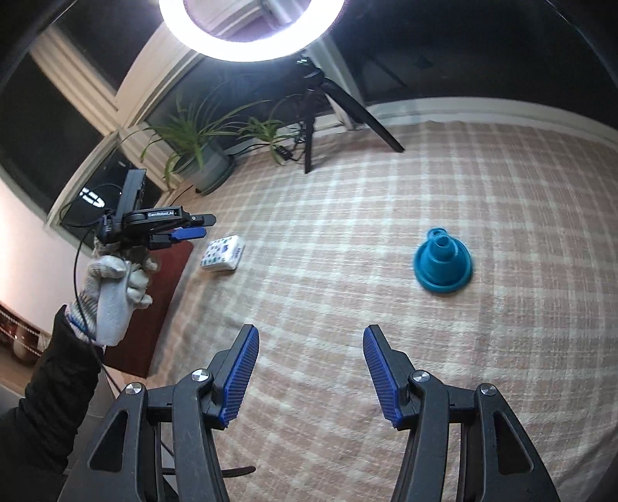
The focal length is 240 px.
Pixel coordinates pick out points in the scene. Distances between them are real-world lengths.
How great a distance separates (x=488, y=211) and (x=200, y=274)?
465mm

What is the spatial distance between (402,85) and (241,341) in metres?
0.502

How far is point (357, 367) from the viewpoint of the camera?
8.37 inches

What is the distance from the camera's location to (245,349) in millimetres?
97

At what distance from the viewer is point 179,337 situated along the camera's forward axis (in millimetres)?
359

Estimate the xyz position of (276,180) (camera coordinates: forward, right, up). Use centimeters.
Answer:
(45.1, -6.7, 17.6)

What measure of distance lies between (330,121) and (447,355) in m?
0.495

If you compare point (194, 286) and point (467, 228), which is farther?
point (194, 286)

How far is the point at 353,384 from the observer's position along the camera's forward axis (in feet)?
0.673

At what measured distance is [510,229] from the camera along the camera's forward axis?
0.193 meters

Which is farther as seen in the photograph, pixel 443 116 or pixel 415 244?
pixel 443 116

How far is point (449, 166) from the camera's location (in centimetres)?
27.2

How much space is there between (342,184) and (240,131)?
27.8 centimetres

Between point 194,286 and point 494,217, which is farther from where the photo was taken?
point 194,286

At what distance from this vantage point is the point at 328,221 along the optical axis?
1.067 feet

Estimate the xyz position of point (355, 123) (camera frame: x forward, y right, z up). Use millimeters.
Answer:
(416, 92, 296)

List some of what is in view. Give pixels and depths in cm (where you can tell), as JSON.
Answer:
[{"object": "plaid blanket", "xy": [406, 216], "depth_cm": 27.0}, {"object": "black sleeve", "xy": [50, 390]}, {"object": "ring light", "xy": [251, 27]}]

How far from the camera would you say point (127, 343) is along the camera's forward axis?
13.03 inches
